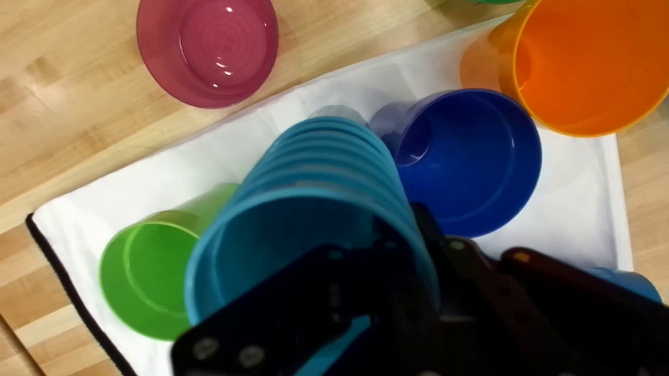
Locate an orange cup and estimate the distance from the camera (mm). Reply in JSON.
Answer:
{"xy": [585, 68], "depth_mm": 276}

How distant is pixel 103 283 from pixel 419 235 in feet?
0.784

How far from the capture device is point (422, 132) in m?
0.327

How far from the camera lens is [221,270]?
156mm

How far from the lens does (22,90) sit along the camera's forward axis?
0.388 meters

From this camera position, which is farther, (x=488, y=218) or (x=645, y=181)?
(x=645, y=181)

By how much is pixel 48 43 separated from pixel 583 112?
47.1 cm

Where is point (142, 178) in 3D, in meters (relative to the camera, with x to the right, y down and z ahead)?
(-0.197, -0.010, 0.393)

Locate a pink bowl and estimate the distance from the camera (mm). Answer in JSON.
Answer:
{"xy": [225, 42], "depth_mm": 363}

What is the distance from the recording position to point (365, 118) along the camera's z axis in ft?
1.200

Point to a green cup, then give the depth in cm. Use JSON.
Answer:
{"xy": [152, 277], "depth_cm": 30.1}

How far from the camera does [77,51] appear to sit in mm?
376

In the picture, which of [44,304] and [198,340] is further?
[44,304]

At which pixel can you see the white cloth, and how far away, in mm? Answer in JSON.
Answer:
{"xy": [172, 167], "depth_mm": 388}

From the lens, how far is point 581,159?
0.368 meters

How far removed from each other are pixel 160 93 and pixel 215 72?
61 millimetres

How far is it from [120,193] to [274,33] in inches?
9.01

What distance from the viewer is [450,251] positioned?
0.408 ft

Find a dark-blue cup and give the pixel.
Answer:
(470, 172)

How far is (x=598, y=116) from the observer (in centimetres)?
23.9

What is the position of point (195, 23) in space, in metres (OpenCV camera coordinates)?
(-0.131, -0.155, 0.360)

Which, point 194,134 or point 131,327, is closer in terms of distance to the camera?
point 131,327
